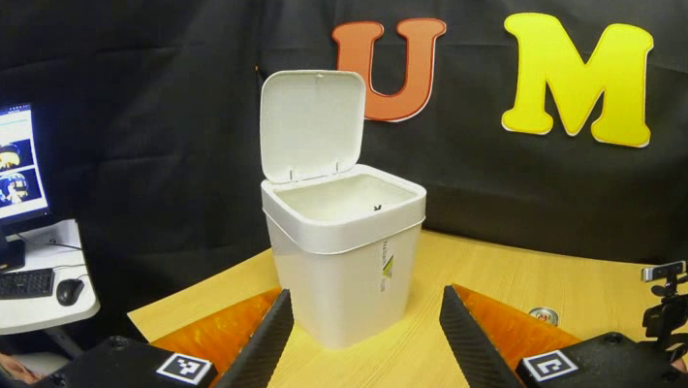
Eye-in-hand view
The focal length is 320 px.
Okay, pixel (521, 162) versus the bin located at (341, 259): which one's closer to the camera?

The bin located at (341, 259).

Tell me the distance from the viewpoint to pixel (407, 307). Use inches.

~22.1 inches.

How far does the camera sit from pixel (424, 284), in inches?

~24.6 inches.

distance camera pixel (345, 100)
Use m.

~0.502 metres.

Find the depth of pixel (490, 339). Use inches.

~3.7 inches.

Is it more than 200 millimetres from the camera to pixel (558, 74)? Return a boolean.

True

